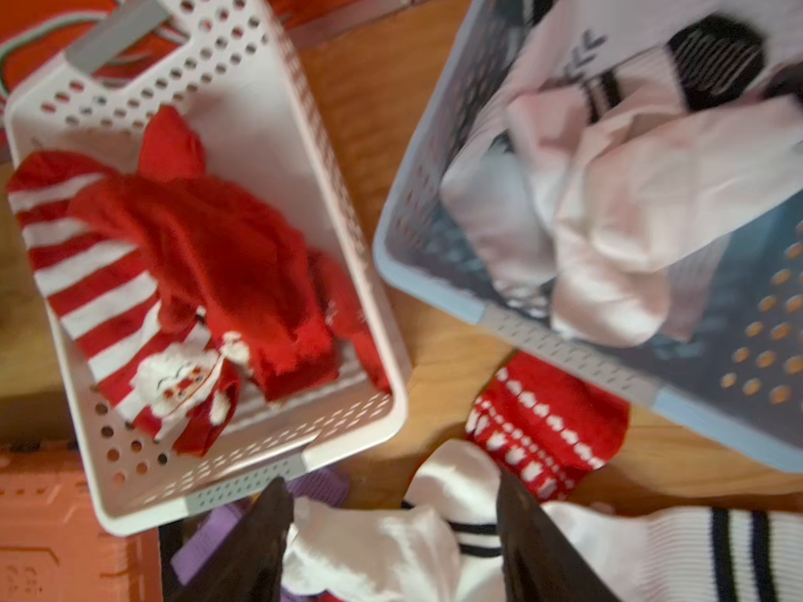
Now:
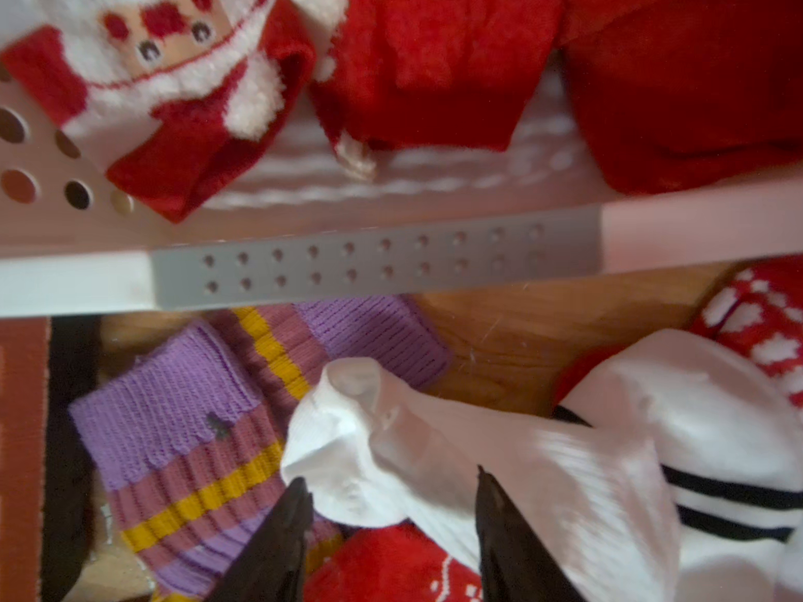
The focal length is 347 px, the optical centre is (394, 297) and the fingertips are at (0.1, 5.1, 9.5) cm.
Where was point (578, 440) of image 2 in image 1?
[397, 519]
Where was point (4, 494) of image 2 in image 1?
out of view
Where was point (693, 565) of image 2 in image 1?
[471, 577]
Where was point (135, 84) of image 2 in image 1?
[177, 408]
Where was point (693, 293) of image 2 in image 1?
[463, 413]
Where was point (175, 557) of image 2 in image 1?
out of view
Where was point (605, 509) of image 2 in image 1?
[407, 555]
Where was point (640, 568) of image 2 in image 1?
[425, 583]
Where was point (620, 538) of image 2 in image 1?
[415, 569]
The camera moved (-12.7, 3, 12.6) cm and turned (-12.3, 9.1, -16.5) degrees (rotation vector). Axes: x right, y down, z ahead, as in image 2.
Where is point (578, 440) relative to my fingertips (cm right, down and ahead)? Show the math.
Same point in image 1: (397, 519)
Lens distortion: small
With the camera's turn undone = (397, 519) rotated by (12.3, -9.1, 16.5) degrees = (296, 415)
Parallax in x = 296 − 578 = -282 px
Pixels from centre = 296 − 394 = -98 px
Depth = (focal length × move right − pixels from centre × move ahead) / parallax = (347 × (-12.7) − (-98) × 12.6) / (-282) = (-4406.9 − (-1234.8)) / (-282) = -3172.1 / (-282) = 11.2 cm
Right of the camera ≈ 5.9 cm
Down from the camera ≈ 4.3 cm
Offset = (right, down, depth) − fingertips = (5.9, 4.3, 11.2) − (0.1, 5.1, 9.5) = (5.8, -0.8, 1.7) cm
Is that point where the fingertips would close? no
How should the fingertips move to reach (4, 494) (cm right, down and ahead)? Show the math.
Same point in image 1: out of view, so can't triangulate
Estimated depth ≈ 12.6 cm
Right of the camera ≈ -14.2 cm
Down from the camera ≈ 6.7 cm
Offset = (right, down, depth) − fingertips = (-14.2, 6.7, 12.6) − (0.1, 5.1, 9.5) = (-14.3, 1.6, 3.1) cm
Is that point where the fingertips would close? no
